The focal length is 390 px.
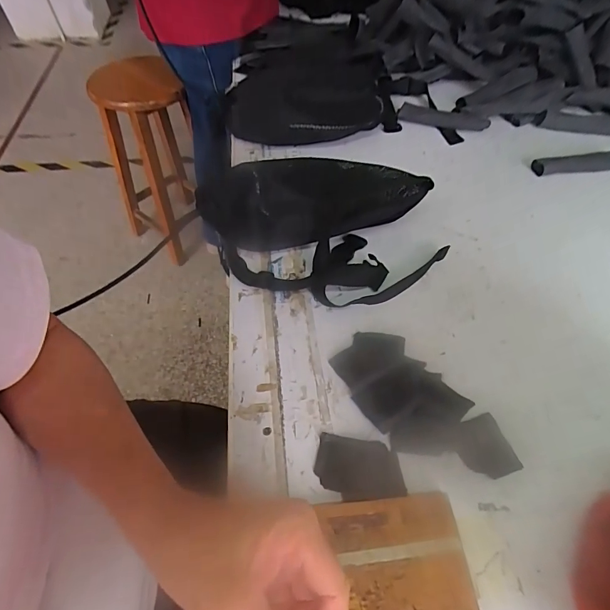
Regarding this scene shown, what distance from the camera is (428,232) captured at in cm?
52.0

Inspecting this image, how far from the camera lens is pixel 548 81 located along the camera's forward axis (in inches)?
28.41

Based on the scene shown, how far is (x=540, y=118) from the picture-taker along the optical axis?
68.3 centimetres

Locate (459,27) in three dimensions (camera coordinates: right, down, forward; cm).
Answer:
(27.1, -48.6, 69.2)

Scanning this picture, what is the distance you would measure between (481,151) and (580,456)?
1.633 feet

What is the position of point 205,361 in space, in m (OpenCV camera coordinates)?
(-0.329, 0.184, 1.299)

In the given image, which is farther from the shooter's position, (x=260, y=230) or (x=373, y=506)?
(x=260, y=230)

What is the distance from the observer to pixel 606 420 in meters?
0.392

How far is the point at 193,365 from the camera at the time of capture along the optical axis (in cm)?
129.3

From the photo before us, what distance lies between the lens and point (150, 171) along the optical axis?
1376 mm

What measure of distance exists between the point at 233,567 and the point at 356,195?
0.388 metres

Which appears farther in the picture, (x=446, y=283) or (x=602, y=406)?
(x=446, y=283)

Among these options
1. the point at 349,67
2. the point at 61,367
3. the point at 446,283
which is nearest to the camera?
the point at 61,367

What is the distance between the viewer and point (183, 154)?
210.3cm

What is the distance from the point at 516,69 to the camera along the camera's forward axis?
0.738 meters

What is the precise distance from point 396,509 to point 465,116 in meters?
0.648

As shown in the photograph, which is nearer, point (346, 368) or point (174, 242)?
point (346, 368)

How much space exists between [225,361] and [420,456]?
1.014 meters

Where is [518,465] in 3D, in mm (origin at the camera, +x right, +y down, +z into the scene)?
(193, 145, 357)

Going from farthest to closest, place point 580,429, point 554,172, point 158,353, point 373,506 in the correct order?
point 158,353
point 554,172
point 580,429
point 373,506

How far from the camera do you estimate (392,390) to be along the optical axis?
15.33 inches

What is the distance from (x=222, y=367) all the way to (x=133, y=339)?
371mm

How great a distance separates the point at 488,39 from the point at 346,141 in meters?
0.336
